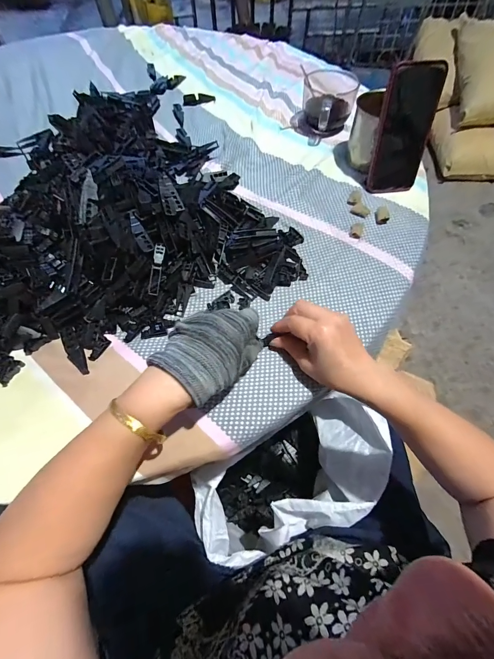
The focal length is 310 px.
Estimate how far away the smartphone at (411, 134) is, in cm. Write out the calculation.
Opposite edges: (422, 61), (382, 193)
Actual size across the line of sight ≈ 20.3 cm
Apparent size = √((422 - 382)² + (193 - 61)²) = 138 px
Distance = focal length × actual size / apparent size = 310 × 20.3 / 138 = 45.6 cm
